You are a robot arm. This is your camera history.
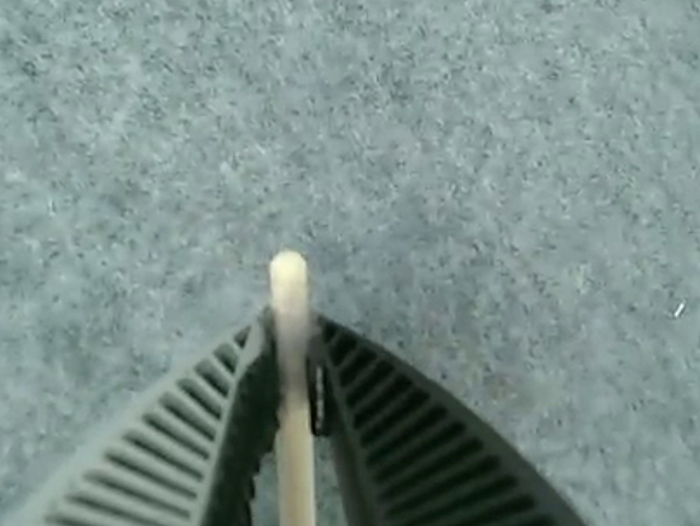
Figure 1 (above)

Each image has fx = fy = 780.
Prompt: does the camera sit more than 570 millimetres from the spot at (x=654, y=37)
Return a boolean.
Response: false

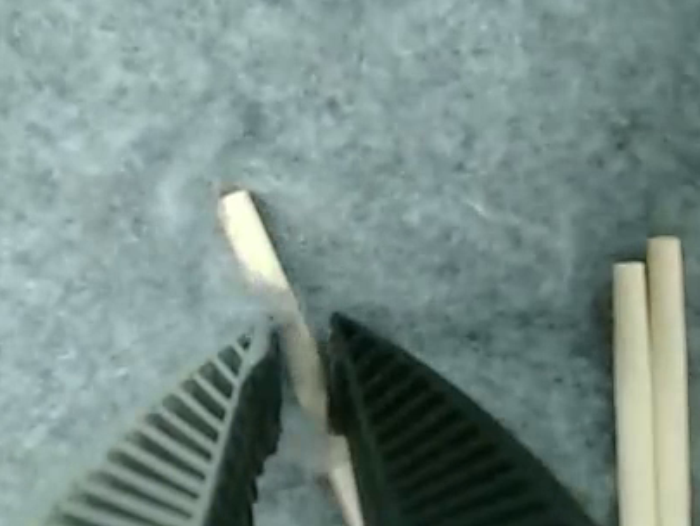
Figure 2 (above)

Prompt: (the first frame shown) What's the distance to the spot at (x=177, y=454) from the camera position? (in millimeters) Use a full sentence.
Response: The image puts the spot at (x=177, y=454) at a depth of 96 millimetres.

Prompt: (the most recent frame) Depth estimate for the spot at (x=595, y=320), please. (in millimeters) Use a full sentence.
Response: In camera coordinates, the spot at (x=595, y=320) has a depth of 124 millimetres.

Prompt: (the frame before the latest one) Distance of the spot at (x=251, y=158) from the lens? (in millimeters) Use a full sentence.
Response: The spot at (x=251, y=158) appears at a camera distance of 186 millimetres.

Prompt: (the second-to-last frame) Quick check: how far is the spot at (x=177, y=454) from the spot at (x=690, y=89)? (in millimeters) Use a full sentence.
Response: Going straight from the spot at (x=177, y=454) to the spot at (x=690, y=89) covers 228 millimetres.

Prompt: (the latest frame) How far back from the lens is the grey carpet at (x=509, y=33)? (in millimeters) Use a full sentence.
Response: The z-distance from the camera to the grey carpet at (x=509, y=33) is 114 millimetres.

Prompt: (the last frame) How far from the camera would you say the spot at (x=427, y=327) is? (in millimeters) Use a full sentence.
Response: The z-distance from the camera to the spot at (x=427, y=327) is 123 millimetres.

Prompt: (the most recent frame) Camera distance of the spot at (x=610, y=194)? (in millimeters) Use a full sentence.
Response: From where the picture was taken, the spot at (x=610, y=194) is about 119 millimetres away.

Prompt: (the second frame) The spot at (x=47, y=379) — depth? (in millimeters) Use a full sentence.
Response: The camera is separated from the spot at (x=47, y=379) by 122 millimetres.

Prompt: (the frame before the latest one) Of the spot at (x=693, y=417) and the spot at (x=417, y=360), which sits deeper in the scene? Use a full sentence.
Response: Measured from the camera, the farther of the spot at (x=693, y=417) and the spot at (x=417, y=360) is the spot at (x=693, y=417).

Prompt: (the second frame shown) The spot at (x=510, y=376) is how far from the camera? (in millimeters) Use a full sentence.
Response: Judging by eye, the spot at (x=510, y=376) is 125 millimetres from the camera.

